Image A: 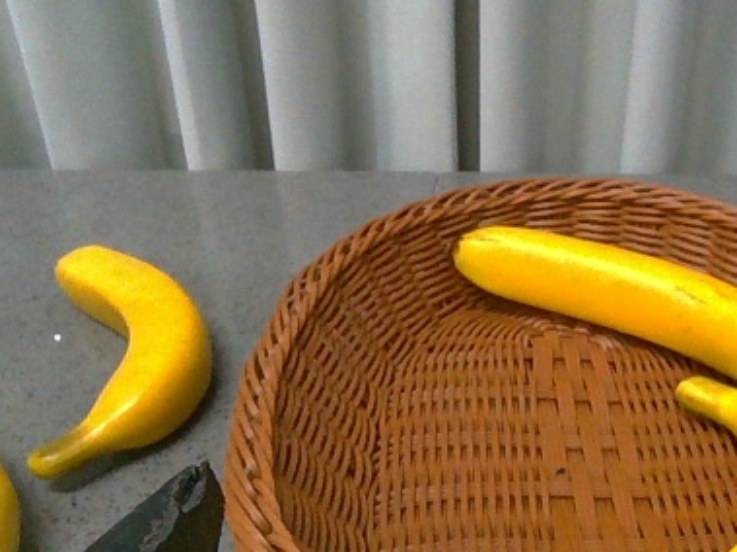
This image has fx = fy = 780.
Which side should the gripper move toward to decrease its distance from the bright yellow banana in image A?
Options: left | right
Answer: right
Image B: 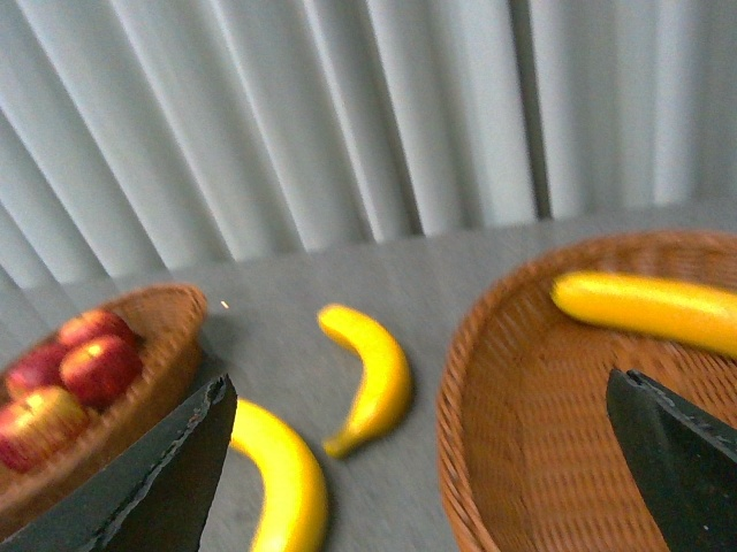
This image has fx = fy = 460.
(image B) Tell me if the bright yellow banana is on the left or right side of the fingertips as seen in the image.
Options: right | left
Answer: right
